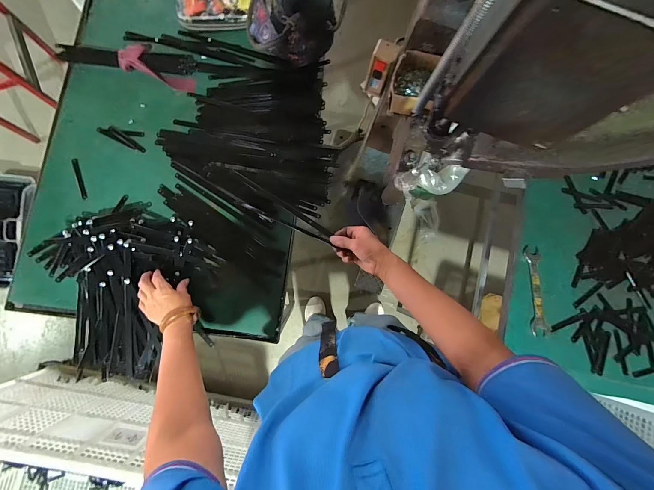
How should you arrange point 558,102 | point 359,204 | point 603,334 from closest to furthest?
point 558,102 → point 603,334 → point 359,204

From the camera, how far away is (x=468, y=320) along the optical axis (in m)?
0.42

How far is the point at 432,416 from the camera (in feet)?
0.90

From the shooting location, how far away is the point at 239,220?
0.70 meters

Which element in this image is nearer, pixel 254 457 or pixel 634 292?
pixel 254 457

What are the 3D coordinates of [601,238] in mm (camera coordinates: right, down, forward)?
(668, -15, 684)

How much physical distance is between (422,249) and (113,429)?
1483 millimetres

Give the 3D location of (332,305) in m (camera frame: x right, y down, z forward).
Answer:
(0.028, 0.314, 1.455)

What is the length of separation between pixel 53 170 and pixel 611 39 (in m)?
0.98

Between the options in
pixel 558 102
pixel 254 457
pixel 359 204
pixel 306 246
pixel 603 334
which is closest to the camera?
pixel 558 102

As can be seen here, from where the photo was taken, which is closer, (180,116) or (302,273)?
(180,116)

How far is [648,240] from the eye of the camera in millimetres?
700

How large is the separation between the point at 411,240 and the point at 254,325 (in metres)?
1.07

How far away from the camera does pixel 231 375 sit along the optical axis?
1.44 meters

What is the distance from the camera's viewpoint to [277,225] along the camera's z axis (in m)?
0.71

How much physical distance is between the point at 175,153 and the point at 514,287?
89.4 cm

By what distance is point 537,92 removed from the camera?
0.20 meters

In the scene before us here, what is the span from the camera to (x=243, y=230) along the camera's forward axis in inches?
27.77

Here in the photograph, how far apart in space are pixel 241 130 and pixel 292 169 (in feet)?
0.56

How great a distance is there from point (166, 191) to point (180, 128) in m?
0.17

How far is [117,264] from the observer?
62.1 cm

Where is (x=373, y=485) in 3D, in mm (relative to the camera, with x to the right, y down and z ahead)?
(37, 193, 225)
